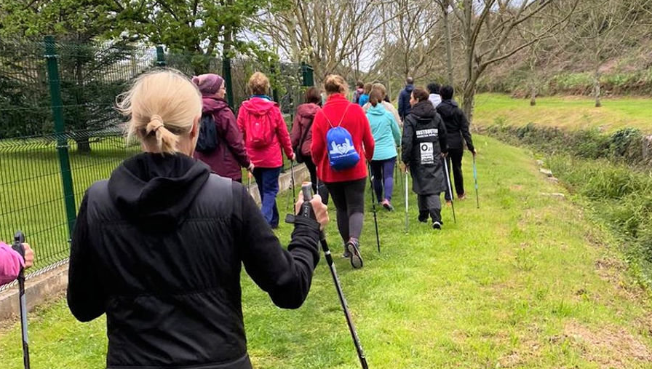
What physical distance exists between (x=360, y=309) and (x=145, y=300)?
381 cm

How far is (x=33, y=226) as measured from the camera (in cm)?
637

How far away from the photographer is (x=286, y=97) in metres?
14.1

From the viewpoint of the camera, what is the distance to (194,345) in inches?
81.6

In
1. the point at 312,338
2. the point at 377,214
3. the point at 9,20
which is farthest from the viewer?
the point at 9,20

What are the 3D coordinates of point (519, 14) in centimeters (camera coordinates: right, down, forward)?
(482, -421, 1538)

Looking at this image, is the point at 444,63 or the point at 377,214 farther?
the point at 444,63

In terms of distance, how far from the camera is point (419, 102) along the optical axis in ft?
29.0

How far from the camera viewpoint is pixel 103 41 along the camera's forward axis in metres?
11.5

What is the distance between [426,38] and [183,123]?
26.6 metres

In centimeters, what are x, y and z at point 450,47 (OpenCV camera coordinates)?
(353, -389, 1764)

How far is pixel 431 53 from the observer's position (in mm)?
29709

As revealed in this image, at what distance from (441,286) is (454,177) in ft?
15.9

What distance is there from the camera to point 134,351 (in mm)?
2091

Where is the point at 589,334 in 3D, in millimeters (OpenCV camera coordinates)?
(2208, 1258, 5230)

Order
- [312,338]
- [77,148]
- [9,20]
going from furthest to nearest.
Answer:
[9,20] → [77,148] → [312,338]

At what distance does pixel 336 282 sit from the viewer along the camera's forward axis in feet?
11.4

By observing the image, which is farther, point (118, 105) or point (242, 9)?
point (242, 9)

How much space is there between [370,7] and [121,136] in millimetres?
16601

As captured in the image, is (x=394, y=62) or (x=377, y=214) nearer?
(x=377, y=214)

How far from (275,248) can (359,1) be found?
2116cm

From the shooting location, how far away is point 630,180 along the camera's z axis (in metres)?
14.6

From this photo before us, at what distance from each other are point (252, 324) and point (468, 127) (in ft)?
19.9
